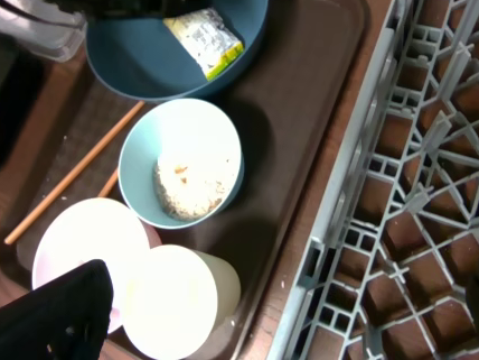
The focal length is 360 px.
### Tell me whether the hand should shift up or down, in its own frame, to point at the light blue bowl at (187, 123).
down

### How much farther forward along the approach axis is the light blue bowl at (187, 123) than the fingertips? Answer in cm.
26.3

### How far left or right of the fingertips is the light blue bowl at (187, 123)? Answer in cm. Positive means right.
-9.6

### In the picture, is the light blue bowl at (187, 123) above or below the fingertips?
above

